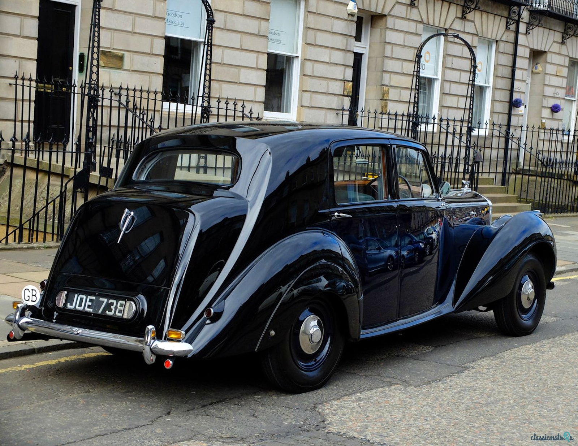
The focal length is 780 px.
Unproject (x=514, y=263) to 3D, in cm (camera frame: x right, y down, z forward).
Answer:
(200, 36, 688)

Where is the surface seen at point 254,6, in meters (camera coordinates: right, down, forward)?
(-0.73, -4.54, 16.27)

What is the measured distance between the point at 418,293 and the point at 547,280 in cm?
188

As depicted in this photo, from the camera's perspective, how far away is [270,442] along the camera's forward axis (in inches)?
171

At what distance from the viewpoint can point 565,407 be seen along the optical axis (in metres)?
5.20

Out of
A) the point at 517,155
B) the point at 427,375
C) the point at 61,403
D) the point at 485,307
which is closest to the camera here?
the point at 61,403

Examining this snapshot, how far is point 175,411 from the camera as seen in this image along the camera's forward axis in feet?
15.7

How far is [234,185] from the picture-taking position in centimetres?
527

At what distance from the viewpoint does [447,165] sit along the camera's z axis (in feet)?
68.0

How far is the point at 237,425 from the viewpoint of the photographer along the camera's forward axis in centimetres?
458

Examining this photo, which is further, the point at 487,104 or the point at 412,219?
the point at 487,104

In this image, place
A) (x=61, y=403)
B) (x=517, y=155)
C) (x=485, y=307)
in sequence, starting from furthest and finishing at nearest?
(x=517, y=155)
(x=485, y=307)
(x=61, y=403)

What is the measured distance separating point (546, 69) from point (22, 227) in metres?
20.1

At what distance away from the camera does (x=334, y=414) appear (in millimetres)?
4859

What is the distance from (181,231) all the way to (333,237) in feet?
3.74

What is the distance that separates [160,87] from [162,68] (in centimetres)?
36

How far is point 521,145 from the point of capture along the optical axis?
79.8ft

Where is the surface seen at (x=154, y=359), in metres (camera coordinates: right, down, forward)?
(-0.79, 0.80, 4.59)

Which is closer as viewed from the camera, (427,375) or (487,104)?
(427,375)

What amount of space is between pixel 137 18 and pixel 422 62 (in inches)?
369

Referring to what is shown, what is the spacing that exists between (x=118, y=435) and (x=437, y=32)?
19.2 meters

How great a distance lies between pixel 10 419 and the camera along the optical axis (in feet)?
14.9

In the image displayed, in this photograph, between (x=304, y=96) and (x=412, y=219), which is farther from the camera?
(x=304, y=96)
